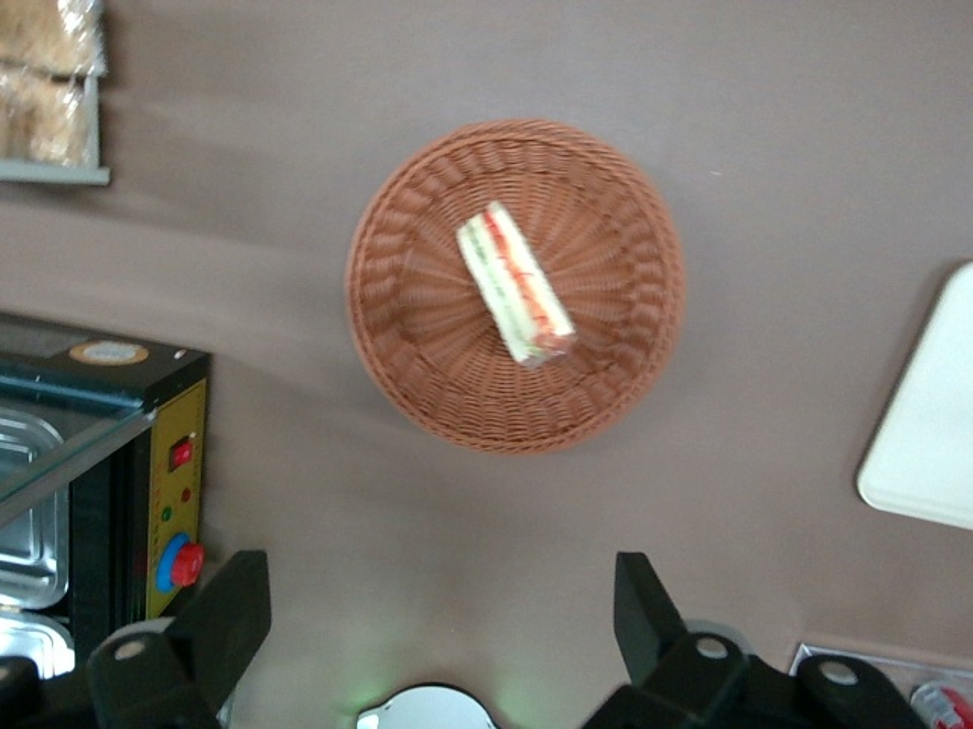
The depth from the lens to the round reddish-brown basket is 22 in.
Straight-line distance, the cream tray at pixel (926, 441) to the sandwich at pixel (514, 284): 18 in.
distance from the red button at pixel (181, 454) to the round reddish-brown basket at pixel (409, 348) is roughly 9 in
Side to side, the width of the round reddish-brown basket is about 11 in.
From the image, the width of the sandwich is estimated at 2 in.
